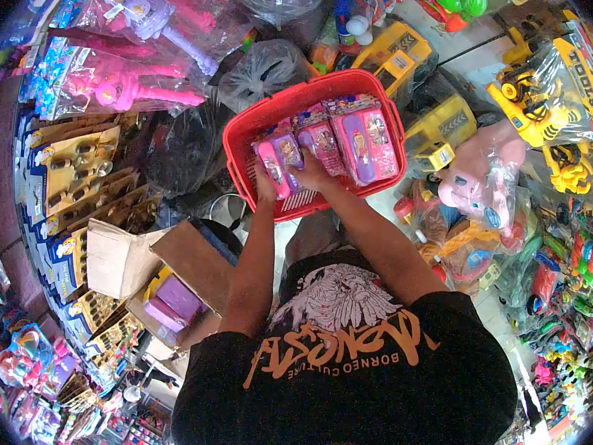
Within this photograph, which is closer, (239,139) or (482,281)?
(239,139)

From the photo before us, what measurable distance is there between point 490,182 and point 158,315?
1.275 m

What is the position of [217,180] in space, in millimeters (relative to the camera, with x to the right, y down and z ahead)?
(-420, -223, 1147)

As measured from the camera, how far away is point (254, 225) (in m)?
0.512

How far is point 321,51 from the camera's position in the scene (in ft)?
2.578

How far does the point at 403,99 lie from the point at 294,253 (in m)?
0.776

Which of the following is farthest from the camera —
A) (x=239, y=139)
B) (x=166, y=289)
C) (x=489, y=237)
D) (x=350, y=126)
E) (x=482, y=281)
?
(x=482, y=281)

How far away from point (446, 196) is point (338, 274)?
0.756 meters

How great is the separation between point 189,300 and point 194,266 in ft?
1.216

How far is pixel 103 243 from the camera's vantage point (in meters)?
0.454

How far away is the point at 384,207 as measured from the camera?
1.302 meters

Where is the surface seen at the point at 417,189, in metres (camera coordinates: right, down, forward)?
(0.648, -0.177, 1.098)

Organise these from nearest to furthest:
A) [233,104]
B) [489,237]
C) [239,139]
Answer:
[239,139] < [233,104] < [489,237]

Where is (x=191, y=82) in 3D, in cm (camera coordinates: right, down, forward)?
(-26.3, -34.9, 44.7)

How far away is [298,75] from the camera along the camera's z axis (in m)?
0.723

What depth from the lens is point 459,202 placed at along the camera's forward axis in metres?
0.784

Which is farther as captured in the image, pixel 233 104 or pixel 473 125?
pixel 473 125

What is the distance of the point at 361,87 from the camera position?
0.433m

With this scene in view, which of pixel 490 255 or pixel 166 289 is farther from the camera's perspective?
pixel 490 255

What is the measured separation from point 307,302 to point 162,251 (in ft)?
1.309

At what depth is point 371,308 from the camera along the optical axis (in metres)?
0.280

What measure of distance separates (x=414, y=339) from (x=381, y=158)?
381mm

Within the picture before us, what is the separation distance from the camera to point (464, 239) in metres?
0.915
